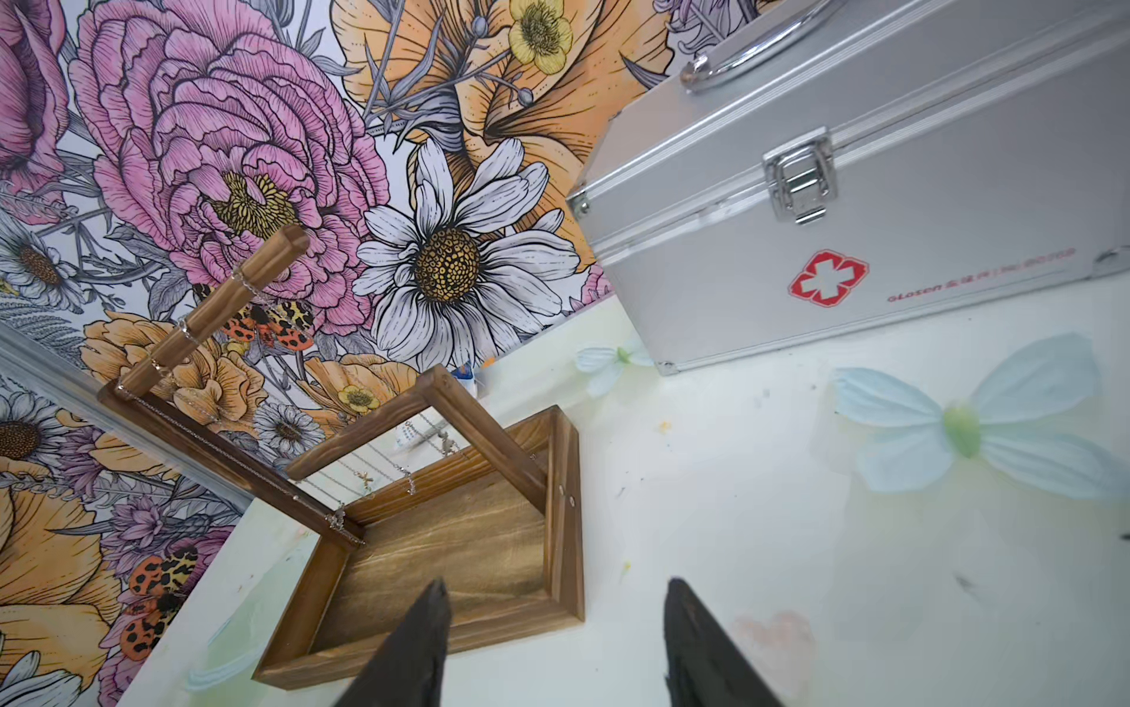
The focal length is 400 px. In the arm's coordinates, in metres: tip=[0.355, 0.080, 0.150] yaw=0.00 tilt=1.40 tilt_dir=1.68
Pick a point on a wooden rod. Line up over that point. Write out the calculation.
Wooden rod: pixel (288, 244)
Going straight down, the gripper lands: below the image
Offset right in the image ≈ -0.132 m
Offset up in the image ≈ 0.187 m
Image right, in the arm's axes = (cos(yaw), sin(yaw)) = (cos(0.00), sin(0.00)) = (1.000, 0.000)
Image up, in the arm's axes = (-sin(yaw), cos(yaw)) = (0.000, 1.000)
Move = offset right × image right + offset up × image up = -0.132 × (1.000, 0.000) + 0.187 × (0.000, 1.000) = (-0.132, 0.187) m
New position = tip + move = (0.355, 0.080) + (-0.132, 0.187) = (0.223, 0.267) m
Distance to move = √((-0.132)² + 0.187²) = 0.229 m
Lined up to begin with (within 0.02 m)? 0.229 ≥ 0.02, so no
